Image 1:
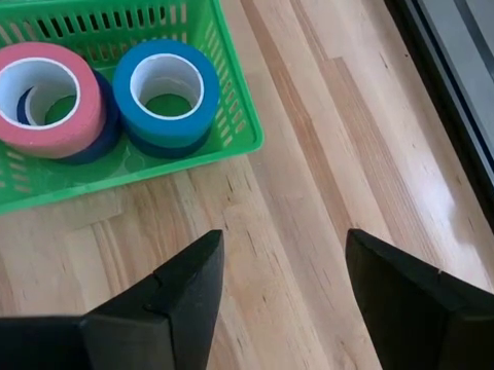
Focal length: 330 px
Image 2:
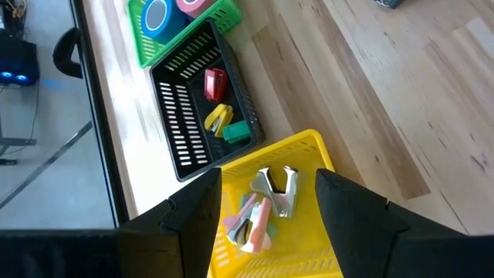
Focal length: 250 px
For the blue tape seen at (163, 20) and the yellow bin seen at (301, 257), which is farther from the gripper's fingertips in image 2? the blue tape
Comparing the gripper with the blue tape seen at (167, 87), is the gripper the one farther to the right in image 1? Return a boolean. true
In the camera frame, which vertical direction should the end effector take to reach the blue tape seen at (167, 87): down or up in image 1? up
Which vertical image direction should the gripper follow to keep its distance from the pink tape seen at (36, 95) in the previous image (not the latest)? down
